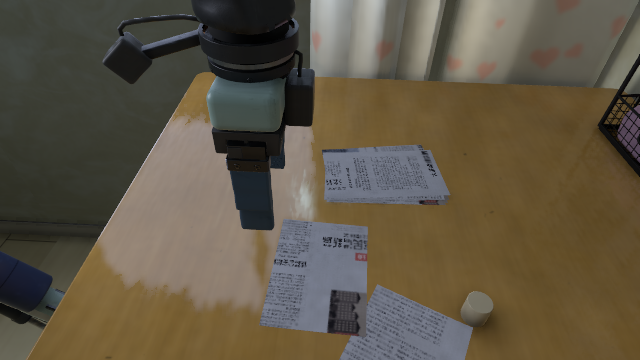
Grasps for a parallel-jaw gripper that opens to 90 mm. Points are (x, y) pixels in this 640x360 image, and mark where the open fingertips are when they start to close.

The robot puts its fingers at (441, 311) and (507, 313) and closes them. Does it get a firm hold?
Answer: Yes

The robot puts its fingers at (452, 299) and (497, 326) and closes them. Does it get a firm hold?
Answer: Yes

